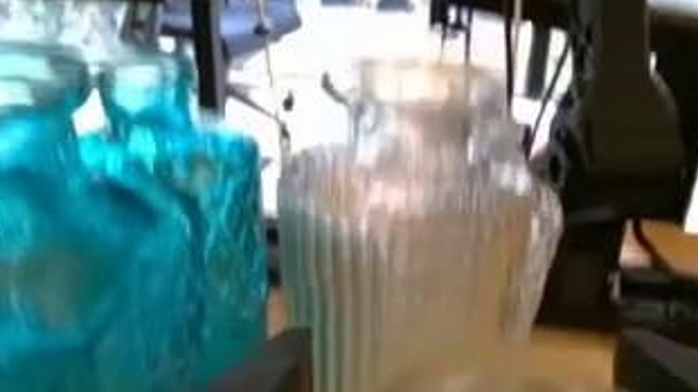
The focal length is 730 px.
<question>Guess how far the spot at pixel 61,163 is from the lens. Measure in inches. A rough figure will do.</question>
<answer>approximately 6 inches</answer>
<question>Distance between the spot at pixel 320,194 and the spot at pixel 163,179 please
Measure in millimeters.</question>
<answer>approximately 67 millimeters</answer>
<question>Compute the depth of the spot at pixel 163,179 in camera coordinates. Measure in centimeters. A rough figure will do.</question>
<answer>approximately 19 centimeters</answer>
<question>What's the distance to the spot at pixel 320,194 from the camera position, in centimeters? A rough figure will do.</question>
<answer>approximately 13 centimeters</answer>
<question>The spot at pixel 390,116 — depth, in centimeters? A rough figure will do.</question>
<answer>approximately 14 centimeters</answer>
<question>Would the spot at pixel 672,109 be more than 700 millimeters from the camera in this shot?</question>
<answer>no</answer>
